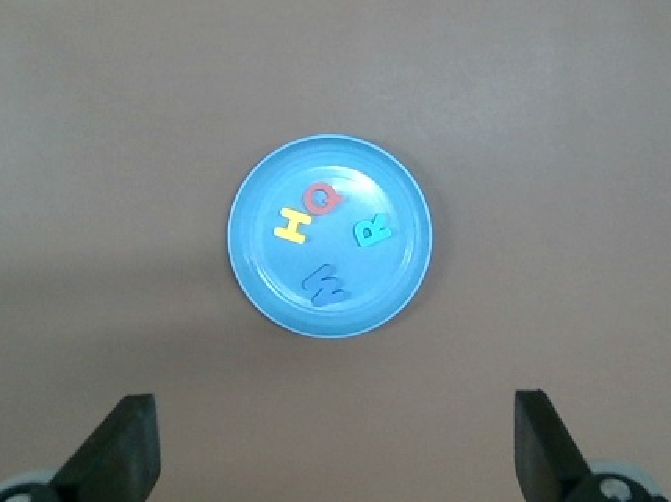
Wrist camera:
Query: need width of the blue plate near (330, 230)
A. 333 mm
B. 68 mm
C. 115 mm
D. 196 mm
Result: D. 196 mm
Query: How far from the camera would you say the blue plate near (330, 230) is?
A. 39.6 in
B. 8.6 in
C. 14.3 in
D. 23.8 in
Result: D. 23.8 in
